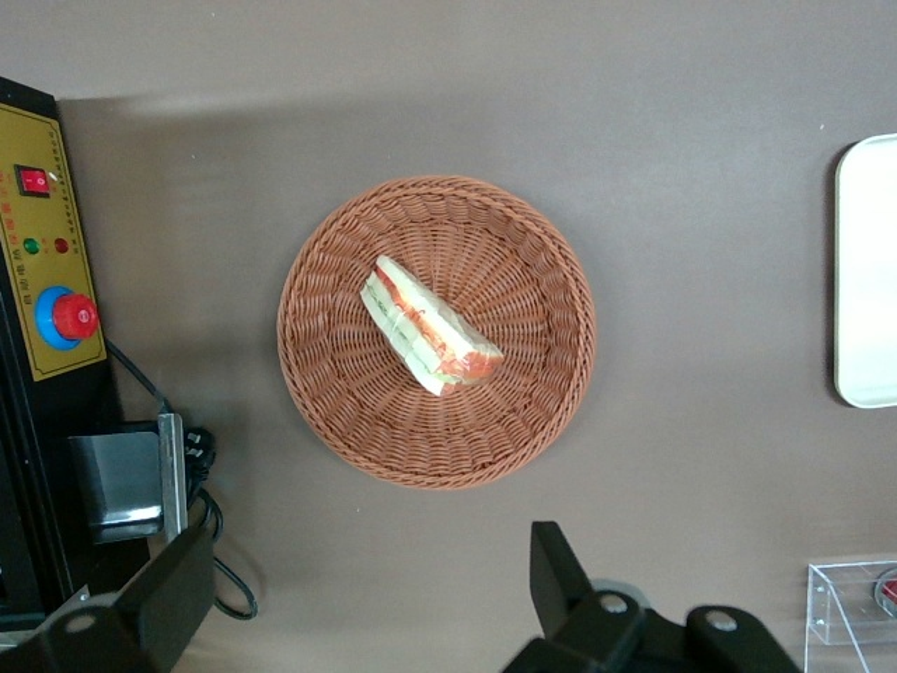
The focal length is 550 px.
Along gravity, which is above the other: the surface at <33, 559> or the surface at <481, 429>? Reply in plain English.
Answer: The surface at <33, 559> is higher.
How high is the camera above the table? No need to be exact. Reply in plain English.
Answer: It's 55 centimeters up.
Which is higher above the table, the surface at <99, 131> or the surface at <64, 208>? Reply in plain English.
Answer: The surface at <64, 208> is higher.
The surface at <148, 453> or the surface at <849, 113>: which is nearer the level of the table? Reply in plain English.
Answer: It's the surface at <849, 113>.
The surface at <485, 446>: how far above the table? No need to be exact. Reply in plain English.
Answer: It's 3 centimeters up.
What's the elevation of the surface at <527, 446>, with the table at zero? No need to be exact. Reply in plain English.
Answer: It's 6 centimeters up.
